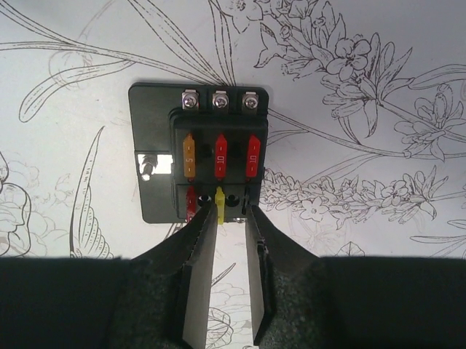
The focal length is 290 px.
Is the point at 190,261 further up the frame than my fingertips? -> No.
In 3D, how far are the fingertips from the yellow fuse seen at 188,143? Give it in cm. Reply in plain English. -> About 4.0 centimetres straight-line.
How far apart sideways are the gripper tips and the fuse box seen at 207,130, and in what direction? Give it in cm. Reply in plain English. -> Probably 0.8 centimetres to the left.
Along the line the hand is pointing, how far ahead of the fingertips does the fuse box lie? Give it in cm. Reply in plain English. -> 2.4 centimetres ahead.
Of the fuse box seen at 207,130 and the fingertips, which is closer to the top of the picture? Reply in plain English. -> The fuse box seen at 207,130 is closer to the top edge than the fingertips.
